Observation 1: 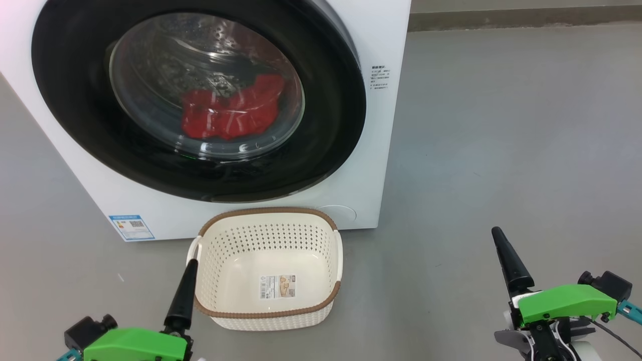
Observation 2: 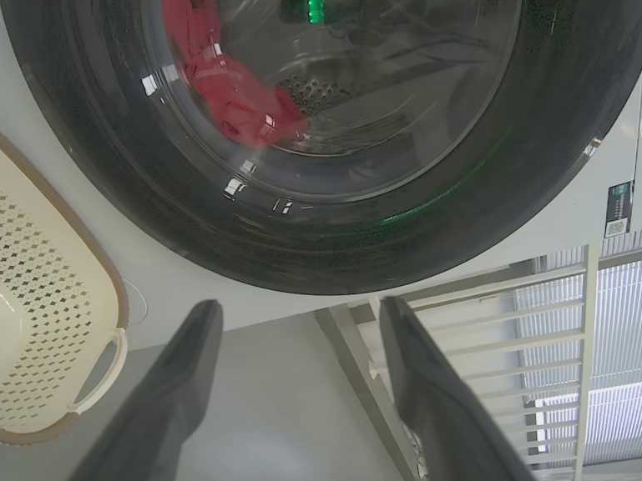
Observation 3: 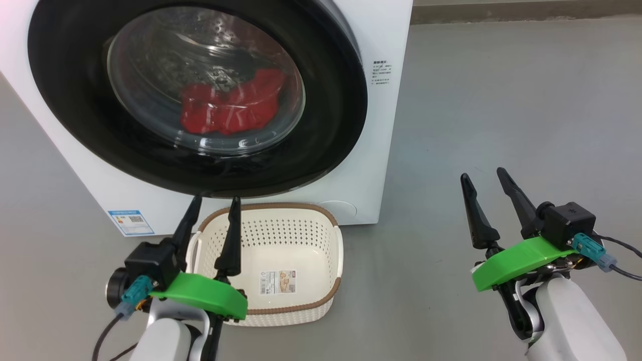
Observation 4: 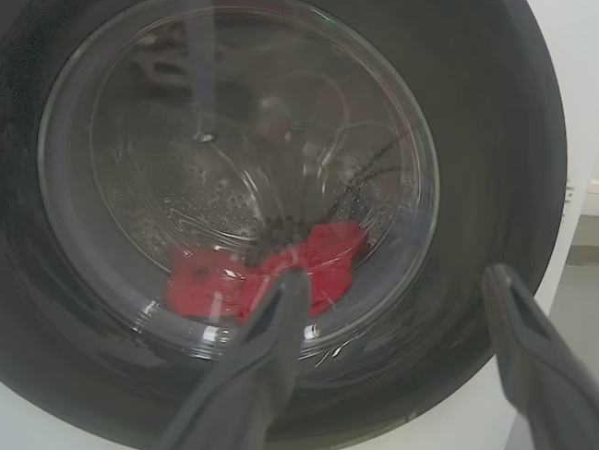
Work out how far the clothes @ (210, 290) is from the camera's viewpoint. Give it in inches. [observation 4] 18.3 in.
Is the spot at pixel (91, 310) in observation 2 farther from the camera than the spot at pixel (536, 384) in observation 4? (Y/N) Y.
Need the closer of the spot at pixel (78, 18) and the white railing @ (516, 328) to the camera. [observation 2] The spot at pixel (78, 18).
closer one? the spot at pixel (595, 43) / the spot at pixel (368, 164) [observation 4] The spot at pixel (595, 43).
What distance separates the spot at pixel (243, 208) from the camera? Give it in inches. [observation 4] 18.7 in.
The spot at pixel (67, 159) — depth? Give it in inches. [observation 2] 16.4 in.
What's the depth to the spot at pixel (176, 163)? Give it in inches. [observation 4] 17.5 in.
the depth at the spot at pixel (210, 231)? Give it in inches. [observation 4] 19.1 in.
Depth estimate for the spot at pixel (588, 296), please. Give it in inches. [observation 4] 44.0 in.
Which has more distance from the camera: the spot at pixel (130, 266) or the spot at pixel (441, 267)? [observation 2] The spot at pixel (130, 266).
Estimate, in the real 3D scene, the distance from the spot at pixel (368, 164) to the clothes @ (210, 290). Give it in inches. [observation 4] 7.8 in.
